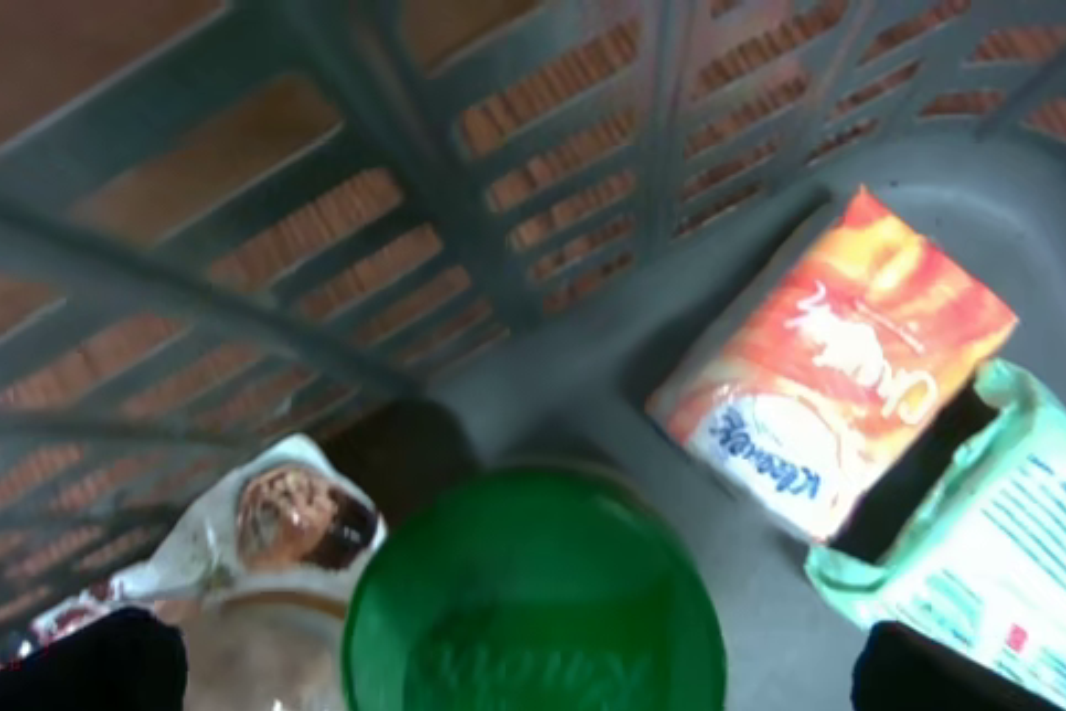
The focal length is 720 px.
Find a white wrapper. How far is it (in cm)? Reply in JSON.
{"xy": [279, 531], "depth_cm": 18.9}
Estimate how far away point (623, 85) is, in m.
0.10
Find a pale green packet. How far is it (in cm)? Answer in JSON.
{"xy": [1038, 550], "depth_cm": 16.1}
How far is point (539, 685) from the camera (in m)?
0.12
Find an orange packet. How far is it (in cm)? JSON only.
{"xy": [839, 363], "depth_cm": 16.8}
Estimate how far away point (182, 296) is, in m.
0.09
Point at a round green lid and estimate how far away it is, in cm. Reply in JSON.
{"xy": [535, 641], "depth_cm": 12.0}
